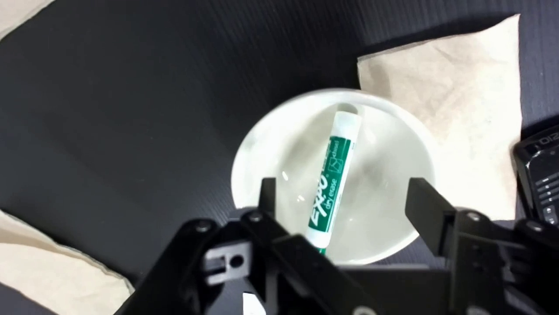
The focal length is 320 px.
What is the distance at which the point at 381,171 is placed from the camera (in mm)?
239

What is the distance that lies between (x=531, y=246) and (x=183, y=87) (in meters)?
0.22

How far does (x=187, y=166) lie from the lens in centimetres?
26.7

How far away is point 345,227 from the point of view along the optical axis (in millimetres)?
243

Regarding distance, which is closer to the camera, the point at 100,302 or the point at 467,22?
the point at 467,22

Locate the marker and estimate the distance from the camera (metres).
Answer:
[334, 179], 0.194 metres

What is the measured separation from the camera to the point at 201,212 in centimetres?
29.0

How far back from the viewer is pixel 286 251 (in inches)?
3.69

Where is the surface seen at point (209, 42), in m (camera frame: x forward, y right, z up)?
(0.216, -0.049, 0.079)

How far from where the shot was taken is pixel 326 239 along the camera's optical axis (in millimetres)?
196

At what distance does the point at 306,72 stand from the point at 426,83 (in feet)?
0.27

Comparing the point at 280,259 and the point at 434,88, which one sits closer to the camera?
the point at 280,259

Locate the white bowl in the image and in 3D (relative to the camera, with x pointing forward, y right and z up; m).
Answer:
(384, 183), at (0.237, 0.075, -0.018)

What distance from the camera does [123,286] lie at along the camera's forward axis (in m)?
0.34

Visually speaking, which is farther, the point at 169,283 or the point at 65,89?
the point at 65,89

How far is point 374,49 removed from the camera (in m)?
0.21

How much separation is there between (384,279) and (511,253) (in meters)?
0.06

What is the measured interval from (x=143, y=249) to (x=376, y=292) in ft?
0.95

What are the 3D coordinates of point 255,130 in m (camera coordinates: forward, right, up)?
(0.177, -0.015, 0.016)
